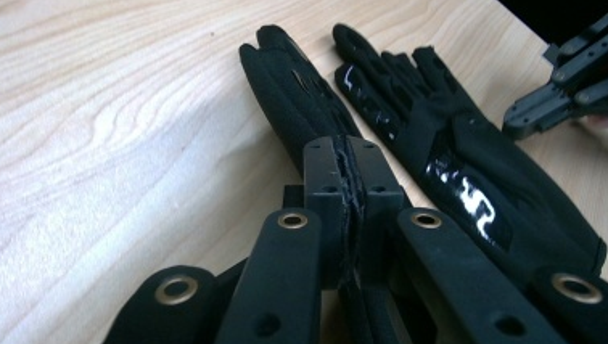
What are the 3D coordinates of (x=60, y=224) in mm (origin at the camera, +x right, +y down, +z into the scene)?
(-88, 19, 129)

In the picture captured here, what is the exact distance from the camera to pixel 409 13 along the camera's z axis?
30.7 centimetres

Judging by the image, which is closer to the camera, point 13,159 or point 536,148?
point 13,159

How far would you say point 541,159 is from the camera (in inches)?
10.42

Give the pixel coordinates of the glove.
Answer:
[296, 102]

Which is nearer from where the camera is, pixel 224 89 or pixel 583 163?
pixel 224 89

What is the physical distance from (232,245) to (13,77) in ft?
0.376

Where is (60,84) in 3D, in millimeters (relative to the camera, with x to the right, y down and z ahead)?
(-106, -38, 154)

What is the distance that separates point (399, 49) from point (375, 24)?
2.8 cm

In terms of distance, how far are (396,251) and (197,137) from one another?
119 millimetres

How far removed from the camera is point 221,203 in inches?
6.06

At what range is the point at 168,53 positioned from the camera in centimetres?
18.3

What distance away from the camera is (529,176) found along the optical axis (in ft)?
0.710

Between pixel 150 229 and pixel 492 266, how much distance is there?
0.401 ft

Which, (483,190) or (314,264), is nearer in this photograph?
(314,264)

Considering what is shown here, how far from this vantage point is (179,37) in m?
0.192

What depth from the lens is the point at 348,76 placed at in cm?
21.8

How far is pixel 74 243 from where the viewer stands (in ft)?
0.417
